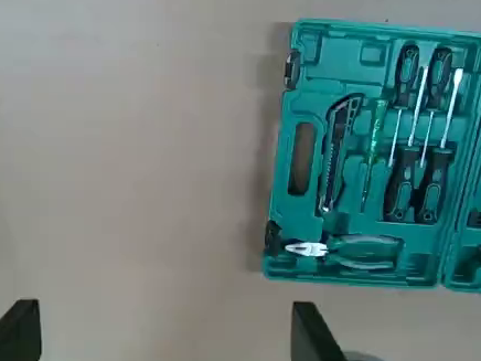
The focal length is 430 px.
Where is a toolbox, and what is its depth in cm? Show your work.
Pixel: (408, 169)
Endpoints: (402, 286), (418, 29)
Size in pixels = sqrt((418 - 402)^2 + (286 - 29)^2) = 257 px
True size: about 35.4 cm
Distance from the camera = focal length * true size / size in pixels = 430 * 35.4 / 257 = 59.2 cm
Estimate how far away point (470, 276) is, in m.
0.612
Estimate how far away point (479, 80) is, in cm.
54.0
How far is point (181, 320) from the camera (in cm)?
66.7
